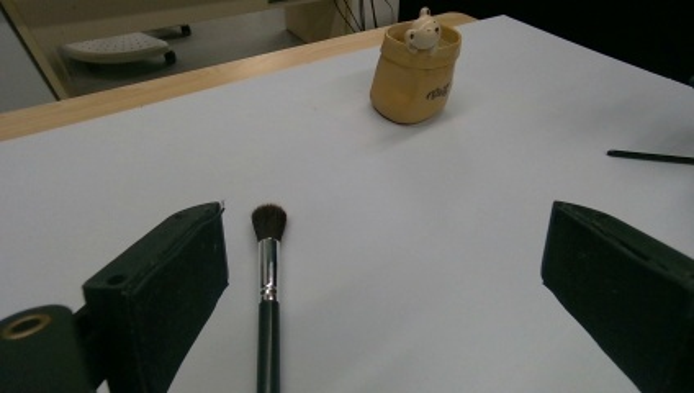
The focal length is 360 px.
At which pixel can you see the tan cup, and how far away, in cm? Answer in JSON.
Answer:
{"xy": [414, 76], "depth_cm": 32.8}

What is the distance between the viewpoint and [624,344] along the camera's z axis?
0.232ft

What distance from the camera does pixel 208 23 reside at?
6.913ft

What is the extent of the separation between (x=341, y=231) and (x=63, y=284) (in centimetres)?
18.1

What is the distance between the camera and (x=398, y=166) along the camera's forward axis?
0.319m

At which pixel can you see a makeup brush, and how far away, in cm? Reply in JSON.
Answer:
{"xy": [267, 277], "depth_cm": 22.1}

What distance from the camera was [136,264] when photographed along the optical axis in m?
0.065

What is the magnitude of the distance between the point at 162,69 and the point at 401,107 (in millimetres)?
1741

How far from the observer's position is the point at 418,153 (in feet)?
1.093

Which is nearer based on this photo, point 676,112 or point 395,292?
point 395,292

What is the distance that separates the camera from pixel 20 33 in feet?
3.425

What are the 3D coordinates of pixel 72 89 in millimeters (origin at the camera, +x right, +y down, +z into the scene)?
(-1139, -444, 1460)

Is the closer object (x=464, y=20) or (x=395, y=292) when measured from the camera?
(x=395, y=292)

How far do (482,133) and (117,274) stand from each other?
357 mm

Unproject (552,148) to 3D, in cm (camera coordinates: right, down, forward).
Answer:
(20.2, -4.7, 34.9)

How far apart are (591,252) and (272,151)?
0.919 feet

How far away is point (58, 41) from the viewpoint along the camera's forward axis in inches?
44.30

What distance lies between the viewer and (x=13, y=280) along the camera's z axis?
0.221 metres

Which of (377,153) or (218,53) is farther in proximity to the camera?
(218,53)
